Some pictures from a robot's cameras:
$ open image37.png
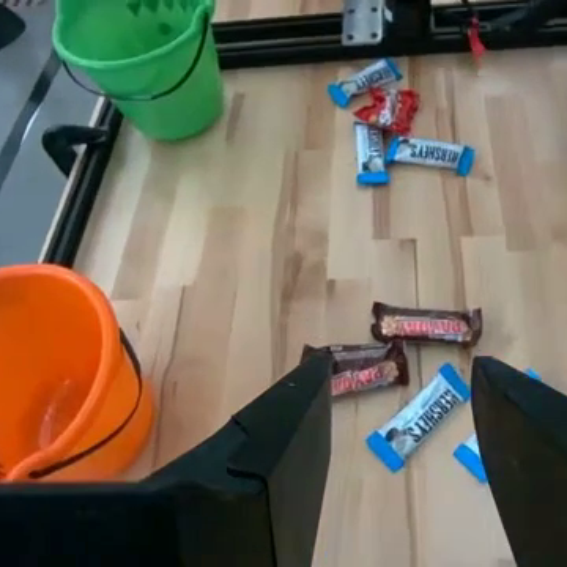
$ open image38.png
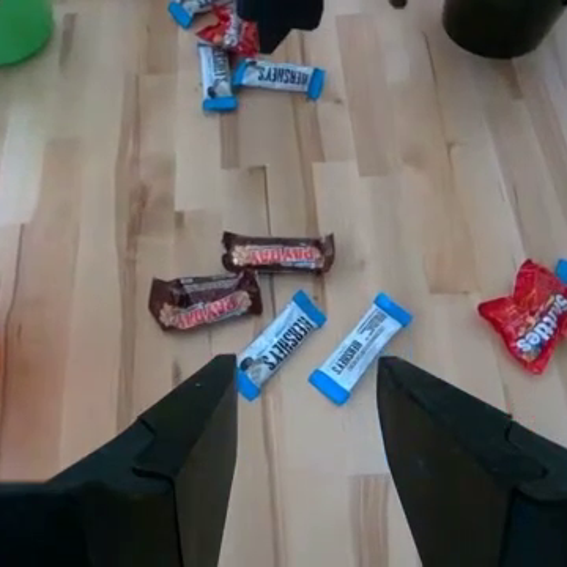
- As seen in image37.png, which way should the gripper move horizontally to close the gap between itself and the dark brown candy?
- Right
